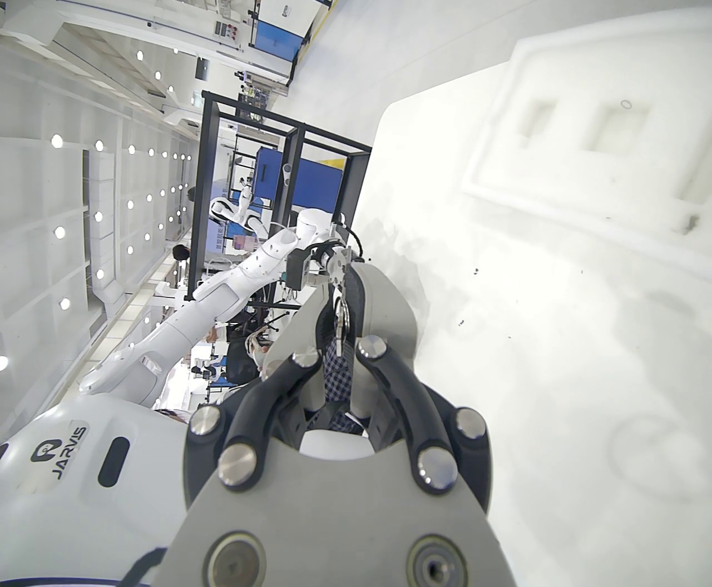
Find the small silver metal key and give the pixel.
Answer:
(341, 313)

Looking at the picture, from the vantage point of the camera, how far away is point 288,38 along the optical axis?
3.951 metres

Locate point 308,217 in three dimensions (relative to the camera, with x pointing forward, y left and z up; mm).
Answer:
(567, 83, 141)

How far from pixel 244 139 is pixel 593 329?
18.982 feet

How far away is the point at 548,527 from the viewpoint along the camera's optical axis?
0.262 metres

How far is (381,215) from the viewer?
0.655 meters

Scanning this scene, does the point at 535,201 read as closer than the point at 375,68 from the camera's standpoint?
Yes

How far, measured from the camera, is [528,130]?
1.008 ft

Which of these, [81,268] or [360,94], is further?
[81,268]

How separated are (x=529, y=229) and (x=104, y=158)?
621.8 centimetres

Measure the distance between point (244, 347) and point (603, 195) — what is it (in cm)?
280.9

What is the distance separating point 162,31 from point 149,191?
3.152 metres

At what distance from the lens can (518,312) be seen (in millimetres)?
333

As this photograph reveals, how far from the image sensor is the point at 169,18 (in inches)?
135.33

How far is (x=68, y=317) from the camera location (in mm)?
4213

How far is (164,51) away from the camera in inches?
192.06

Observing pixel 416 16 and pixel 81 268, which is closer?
pixel 416 16

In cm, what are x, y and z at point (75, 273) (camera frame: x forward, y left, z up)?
(420.1, 453.3, 18.4)
